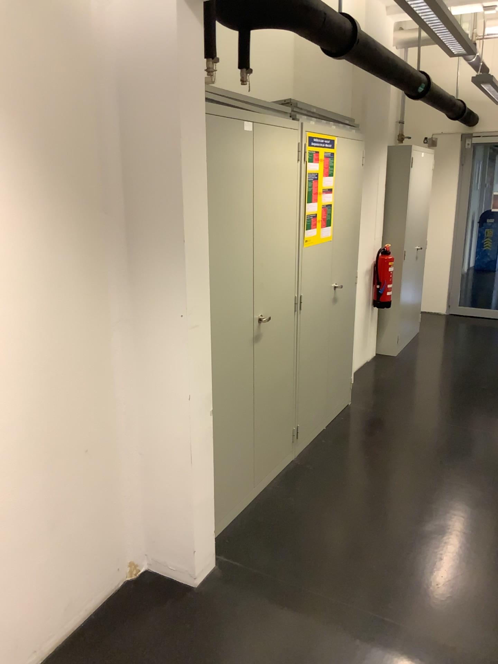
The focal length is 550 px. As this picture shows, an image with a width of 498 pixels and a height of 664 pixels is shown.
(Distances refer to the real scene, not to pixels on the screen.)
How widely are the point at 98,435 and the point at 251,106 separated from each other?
1.57 meters

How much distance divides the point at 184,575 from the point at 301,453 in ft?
4.06

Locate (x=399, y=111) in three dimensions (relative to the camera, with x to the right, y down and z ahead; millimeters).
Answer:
(1332, -1874, 4848)

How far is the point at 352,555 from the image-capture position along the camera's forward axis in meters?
2.42

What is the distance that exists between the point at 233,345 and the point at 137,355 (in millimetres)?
550

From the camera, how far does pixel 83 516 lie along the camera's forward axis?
205cm

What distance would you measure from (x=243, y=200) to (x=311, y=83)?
1753mm

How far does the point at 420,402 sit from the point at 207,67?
291cm

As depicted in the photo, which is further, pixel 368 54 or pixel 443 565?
pixel 368 54

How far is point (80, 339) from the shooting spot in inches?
76.1

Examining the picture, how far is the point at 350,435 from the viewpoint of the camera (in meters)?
3.59

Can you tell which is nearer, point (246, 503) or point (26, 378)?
point (26, 378)

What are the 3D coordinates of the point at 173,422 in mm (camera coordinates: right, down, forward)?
(-282, 373, 2094)

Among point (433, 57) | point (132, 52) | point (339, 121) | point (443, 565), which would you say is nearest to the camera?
point (132, 52)

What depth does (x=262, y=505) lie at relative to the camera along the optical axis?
2.81 m

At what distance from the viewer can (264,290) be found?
277 cm

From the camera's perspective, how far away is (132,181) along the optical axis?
6.42 feet

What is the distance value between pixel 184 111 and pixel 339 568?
191 centimetres

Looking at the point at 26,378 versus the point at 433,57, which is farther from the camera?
the point at 433,57

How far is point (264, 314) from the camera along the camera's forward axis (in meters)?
2.80

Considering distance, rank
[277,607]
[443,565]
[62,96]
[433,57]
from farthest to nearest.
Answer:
[433,57] > [443,565] > [277,607] > [62,96]

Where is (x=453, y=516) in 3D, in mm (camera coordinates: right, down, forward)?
(1010, 939, 2703)

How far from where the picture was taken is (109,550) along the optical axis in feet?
7.27
